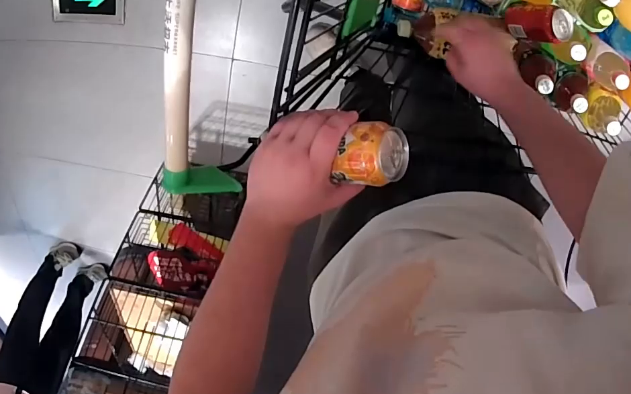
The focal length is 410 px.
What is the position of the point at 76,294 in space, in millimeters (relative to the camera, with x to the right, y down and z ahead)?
(-1373, 526, 2026)

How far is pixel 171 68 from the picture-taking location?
34.5 centimetres

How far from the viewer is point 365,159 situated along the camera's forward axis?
38.8 centimetres

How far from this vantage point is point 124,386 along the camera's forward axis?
4.788 ft

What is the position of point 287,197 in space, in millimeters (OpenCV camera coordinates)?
(-28, 1, 412)

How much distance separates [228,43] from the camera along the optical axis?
4.207 ft

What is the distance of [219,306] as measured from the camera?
15.78 inches

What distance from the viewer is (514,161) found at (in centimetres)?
57.1

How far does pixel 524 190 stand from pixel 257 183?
382mm

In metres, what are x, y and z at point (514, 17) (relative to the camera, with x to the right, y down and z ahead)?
(0.336, -0.315, 0.598)

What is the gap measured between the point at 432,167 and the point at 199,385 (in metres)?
0.436

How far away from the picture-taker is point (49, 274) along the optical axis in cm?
195.4

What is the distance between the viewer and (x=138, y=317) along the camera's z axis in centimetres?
111.2

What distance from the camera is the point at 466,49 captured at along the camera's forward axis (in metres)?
0.514
